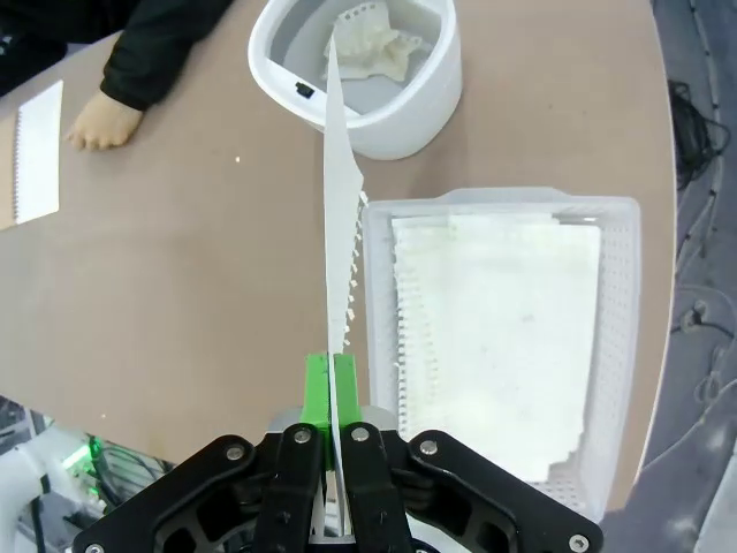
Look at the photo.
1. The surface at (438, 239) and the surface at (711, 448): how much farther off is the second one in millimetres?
Looks like 735 mm.
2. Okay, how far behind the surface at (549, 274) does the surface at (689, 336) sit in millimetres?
Around 735 mm, I think.
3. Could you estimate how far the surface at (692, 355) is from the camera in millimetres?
Approximately 1088 mm.
